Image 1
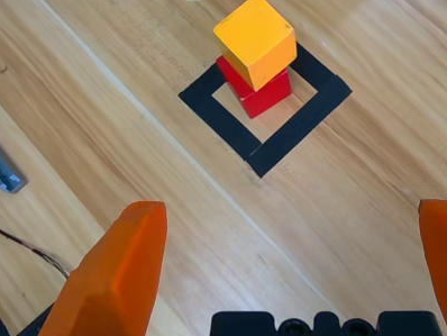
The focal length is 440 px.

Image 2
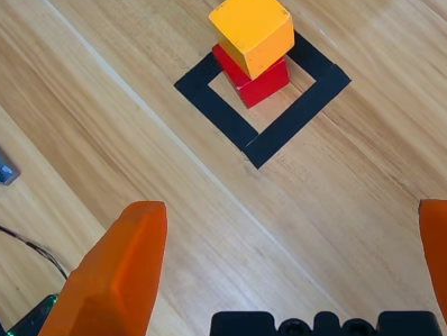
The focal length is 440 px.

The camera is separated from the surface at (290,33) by 29.1 centimeters.
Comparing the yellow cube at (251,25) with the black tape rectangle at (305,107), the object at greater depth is the black tape rectangle.
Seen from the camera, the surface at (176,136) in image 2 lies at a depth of 36.3 centimeters.
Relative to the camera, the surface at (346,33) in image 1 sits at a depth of 36.2 centimeters.
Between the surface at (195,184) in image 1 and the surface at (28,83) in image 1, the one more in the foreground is the surface at (195,184) in image 1.
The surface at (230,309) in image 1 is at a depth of 32.9 centimeters.
